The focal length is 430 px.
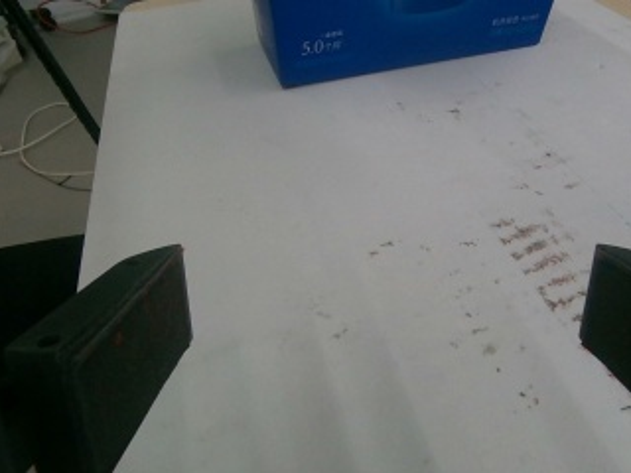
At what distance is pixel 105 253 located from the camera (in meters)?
0.309

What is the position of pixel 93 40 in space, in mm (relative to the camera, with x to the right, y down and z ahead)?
(-1333, -1186, 2675)

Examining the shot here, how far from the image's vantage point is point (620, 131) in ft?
1.104

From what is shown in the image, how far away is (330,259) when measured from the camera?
282 millimetres

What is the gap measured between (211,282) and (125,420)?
211 millimetres

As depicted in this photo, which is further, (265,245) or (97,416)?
(265,245)

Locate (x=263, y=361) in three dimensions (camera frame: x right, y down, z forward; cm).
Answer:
(-2.8, 6.9, 23.9)

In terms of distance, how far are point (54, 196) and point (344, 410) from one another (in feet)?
5.887

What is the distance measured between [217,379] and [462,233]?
17.8 centimetres

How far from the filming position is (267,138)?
1.249 ft

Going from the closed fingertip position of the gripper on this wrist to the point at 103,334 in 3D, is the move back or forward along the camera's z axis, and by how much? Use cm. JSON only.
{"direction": "back", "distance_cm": 4.4}

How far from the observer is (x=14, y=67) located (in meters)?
2.563

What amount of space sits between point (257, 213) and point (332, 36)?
0.198m

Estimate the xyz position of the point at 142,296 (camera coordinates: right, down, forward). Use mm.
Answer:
(-30, 11, 78)

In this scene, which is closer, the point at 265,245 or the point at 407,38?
the point at 265,245

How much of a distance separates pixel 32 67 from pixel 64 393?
308.5cm

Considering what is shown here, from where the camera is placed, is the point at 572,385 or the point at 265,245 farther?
the point at 265,245

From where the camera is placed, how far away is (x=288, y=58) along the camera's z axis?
1.331 ft

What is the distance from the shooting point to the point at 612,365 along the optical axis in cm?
8.5

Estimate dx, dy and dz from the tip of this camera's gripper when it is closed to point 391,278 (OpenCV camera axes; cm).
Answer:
(3.1, 2.0, 15.4)

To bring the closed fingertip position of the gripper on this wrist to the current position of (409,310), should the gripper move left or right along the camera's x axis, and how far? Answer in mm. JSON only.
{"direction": "right", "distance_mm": 38}

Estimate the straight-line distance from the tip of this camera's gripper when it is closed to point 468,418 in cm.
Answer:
13.7

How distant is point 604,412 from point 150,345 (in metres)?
0.216

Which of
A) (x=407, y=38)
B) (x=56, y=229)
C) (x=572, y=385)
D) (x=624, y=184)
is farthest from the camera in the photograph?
(x=56, y=229)

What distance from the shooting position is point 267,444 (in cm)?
20.9

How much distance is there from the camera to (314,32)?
15.50 inches

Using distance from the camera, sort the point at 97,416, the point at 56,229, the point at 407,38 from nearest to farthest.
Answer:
the point at 97,416 < the point at 407,38 < the point at 56,229
